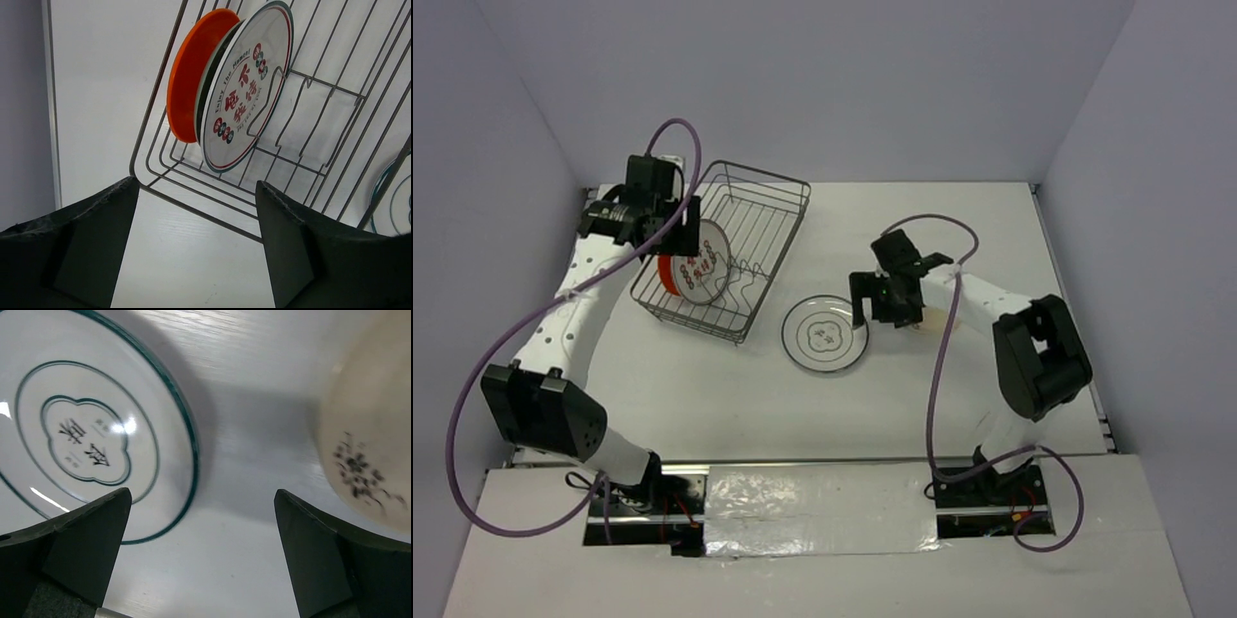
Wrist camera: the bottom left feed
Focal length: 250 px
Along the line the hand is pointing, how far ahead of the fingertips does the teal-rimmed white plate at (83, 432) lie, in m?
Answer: ~0.051 m
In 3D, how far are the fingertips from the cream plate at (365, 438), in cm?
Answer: ~10.1 cm
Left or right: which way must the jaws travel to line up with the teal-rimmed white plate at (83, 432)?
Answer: left
